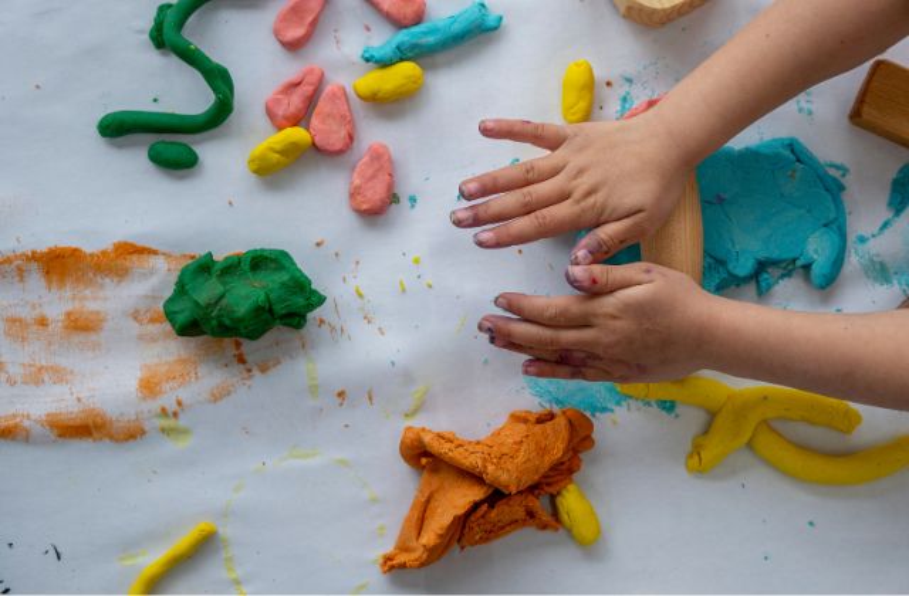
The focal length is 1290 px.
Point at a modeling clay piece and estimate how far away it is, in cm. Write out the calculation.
Pixel: (485, 483)
Edge pixels: (382, 556), (590, 420)
Size in pixels = sqrt((590 - 382)^2 + (556 - 420)^2) = 249 px
True size: about 13.0 cm
Distance = focal length * true size / size in pixels = 1290 * 13.0 / 249 = 67.3 cm
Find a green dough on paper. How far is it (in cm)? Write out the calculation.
Pixel: (240, 295)
Edge pixels: (164, 305), (323, 295)
Size in pixels = sqrt((323 - 164)^2 + (305 - 295)^2) = 159 px
True size: about 8.3 cm
Distance = focal length * true size / size in pixels = 1290 * 8.3 / 159 = 67.3 cm
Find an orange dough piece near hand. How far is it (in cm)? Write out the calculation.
Pixel: (510, 449)
Edge pixels: (401, 454), (592, 444)
Size in pixels = sqrt((592 - 401)^2 + (454 - 444)^2) = 191 px
True size: about 10.0 cm
Distance = focal length * true size / size in pixels = 1290 * 10.0 / 191 = 67.5 cm
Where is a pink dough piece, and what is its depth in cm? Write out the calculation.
Pixel: (372, 182)
Edge pixels: (367, 214), (381, 144)
Size in pixels = sqrt((381 - 367)^2 + (214 - 144)^2) = 71 px
True size: about 3.9 cm
Distance = focal length * true size / size in pixels = 1290 * 3.9 / 71 = 70.9 cm
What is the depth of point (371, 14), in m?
0.706
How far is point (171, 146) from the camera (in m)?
0.690
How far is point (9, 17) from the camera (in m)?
0.694
